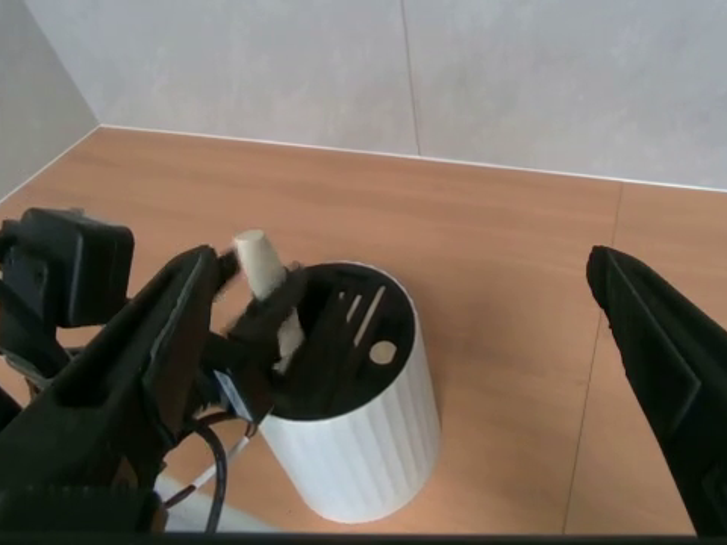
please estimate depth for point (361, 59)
29.4 inches

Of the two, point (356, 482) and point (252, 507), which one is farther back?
Point (252, 507)

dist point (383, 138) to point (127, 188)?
21.4 inches

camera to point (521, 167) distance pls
30.0 inches

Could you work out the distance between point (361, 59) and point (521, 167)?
11.6 inches

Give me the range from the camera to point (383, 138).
33.0 inches

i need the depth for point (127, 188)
39.7 inches

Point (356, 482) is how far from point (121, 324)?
13.8 inches

